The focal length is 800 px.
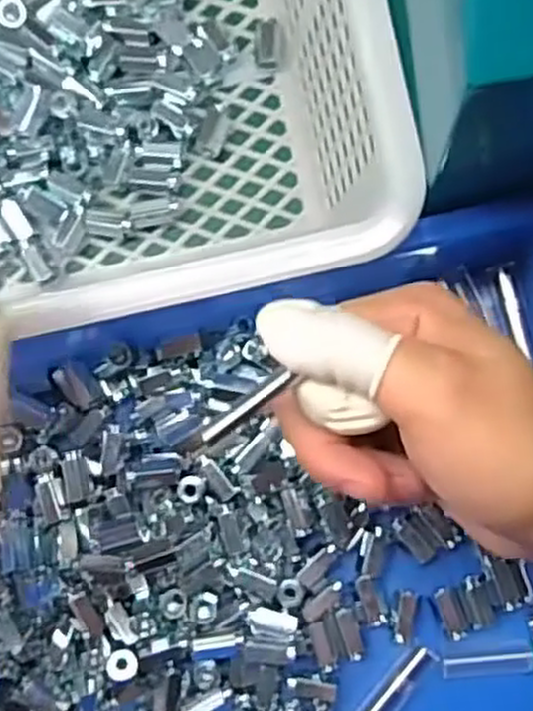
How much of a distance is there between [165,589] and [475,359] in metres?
0.180

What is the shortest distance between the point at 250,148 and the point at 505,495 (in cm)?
22.0

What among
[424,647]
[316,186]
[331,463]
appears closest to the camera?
[331,463]

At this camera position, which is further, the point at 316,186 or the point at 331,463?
the point at 316,186

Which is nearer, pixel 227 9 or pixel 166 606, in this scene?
pixel 166 606

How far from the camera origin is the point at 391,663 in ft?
1.086

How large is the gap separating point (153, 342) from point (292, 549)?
0.106 meters

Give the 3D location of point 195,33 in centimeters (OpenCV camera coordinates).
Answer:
(-3.2, -14.6, 37.1)

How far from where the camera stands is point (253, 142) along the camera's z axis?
371 mm

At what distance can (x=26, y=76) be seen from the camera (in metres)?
0.371

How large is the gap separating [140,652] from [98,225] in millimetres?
190

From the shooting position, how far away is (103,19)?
1.226ft

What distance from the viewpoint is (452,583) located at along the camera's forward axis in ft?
1.099

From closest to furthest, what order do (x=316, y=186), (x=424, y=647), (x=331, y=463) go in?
(x=331, y=463)
(x=424, y=647)
(x=316, y=186)

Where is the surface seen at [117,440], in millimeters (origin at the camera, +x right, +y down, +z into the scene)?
(-63, 36, 339)

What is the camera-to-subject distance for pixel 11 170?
1.211 ft

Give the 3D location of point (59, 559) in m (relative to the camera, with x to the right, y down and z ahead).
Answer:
(-0.086, 0.085, 0.329)

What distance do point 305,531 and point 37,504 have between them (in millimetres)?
115

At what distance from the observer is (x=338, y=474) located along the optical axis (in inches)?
9.35

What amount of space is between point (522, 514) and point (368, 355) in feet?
0.200

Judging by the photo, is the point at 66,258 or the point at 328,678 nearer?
the point at 328,678

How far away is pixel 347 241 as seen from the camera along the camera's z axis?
281mm

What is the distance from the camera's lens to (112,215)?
1.222 ft
